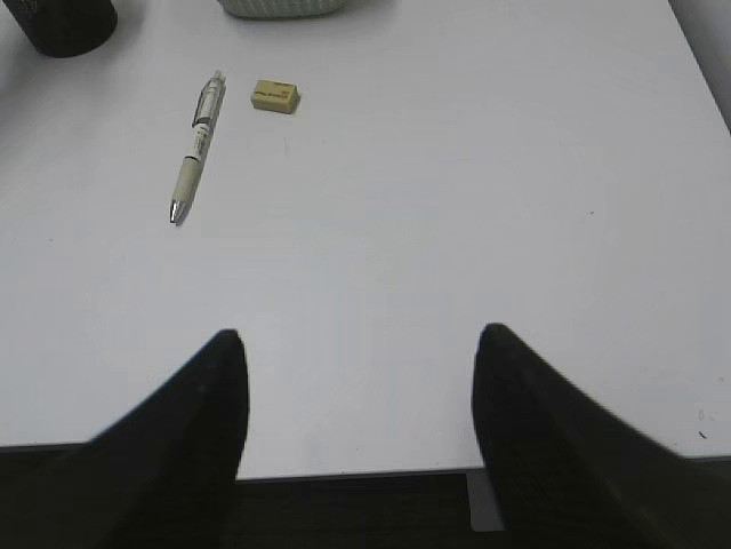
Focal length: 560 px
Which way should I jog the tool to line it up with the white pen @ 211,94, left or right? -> left
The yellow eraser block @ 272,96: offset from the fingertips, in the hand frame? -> 0.062 m to the left / 0.005 m up / 0.342 m forward
